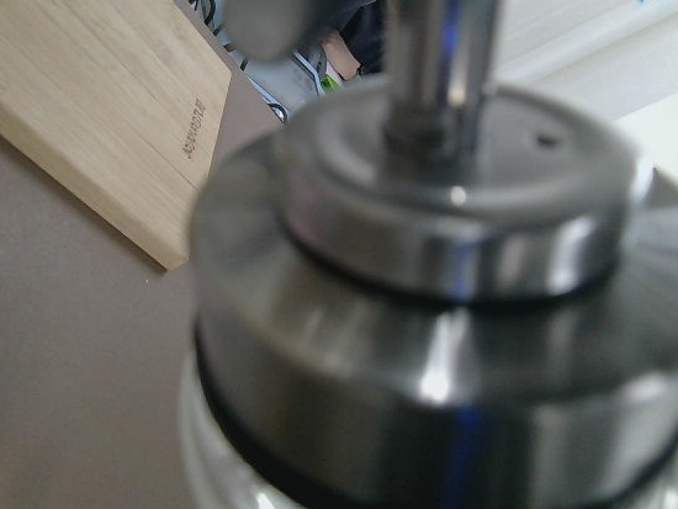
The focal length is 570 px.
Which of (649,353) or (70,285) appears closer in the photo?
(649,353)

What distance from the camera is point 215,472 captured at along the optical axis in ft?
0.677

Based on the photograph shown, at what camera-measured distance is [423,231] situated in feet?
0.461

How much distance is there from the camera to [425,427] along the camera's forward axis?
0.126 metres

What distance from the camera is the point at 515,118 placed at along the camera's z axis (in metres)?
0.178

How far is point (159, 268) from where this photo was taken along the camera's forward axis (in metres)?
0.358

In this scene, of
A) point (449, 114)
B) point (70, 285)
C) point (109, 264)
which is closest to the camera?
point (449, 114)

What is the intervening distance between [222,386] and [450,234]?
0.071 m

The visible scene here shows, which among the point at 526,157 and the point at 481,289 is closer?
the point at 481,289

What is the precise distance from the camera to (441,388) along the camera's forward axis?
4.94 inches

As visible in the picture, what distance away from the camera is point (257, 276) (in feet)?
0.487

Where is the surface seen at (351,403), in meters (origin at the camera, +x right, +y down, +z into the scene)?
(0.003, 0.033, 0.128)

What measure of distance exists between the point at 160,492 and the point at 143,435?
0.030m

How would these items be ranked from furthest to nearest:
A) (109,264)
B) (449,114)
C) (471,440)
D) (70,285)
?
(109,264)
(70,285)
(449,114)
(471,440)

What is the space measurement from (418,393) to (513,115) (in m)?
0.100

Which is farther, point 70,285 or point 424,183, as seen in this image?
point 70,285

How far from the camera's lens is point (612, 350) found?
5.44 inches

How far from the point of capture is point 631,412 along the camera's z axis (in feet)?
0.448

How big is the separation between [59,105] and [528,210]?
0.269m

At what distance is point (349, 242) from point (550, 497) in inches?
3.08

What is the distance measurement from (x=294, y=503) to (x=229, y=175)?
0.328ft

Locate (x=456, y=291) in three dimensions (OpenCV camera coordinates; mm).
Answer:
(29, 9, 141)

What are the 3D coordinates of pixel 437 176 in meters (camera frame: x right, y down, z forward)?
(0.026, -0.021, 0.154)
